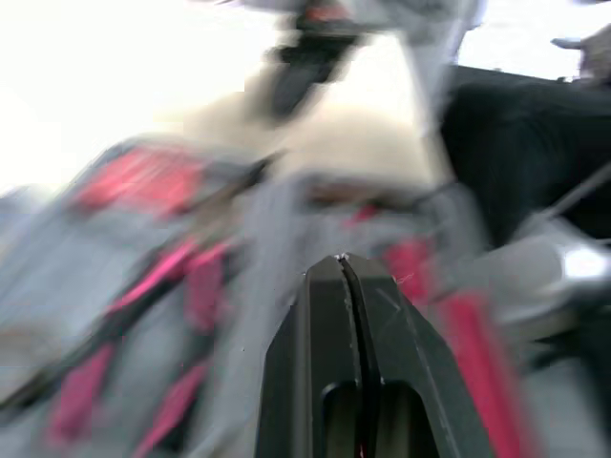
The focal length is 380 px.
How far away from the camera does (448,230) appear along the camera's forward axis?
240 millimetres

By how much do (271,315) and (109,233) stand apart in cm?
10.8

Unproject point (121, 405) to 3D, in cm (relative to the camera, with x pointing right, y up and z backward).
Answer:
(-7.1, -6.5, -14.1)

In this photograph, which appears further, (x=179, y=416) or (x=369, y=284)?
(x=179, y=416)

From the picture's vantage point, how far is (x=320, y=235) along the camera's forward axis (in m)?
0.221

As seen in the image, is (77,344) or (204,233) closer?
(77,344)

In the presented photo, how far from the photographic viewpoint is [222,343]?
0.163 metres

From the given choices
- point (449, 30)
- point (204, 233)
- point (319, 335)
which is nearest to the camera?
point (319, 335)

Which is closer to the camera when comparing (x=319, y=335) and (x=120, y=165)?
(x=319, y=335)

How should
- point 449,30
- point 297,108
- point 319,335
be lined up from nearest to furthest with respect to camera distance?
point 319,335 < point 297,108 < point 449,30

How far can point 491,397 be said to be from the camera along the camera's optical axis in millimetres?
160

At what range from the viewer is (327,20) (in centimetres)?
28.7

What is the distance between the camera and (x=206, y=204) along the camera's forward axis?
0.743ft

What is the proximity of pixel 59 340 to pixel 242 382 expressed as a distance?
0.082 meters

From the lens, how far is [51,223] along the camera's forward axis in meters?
0.205

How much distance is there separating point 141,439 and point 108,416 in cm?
1.5

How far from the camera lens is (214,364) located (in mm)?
157

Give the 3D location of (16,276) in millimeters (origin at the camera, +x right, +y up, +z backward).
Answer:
(-139, -20, -177)

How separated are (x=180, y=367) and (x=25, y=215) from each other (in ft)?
0.457

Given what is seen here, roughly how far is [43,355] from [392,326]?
156mm

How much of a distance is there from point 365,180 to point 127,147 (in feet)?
0.548

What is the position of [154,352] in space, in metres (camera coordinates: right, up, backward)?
(-0.065, -0.050, -0.158)

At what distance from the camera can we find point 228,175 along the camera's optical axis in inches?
9.79
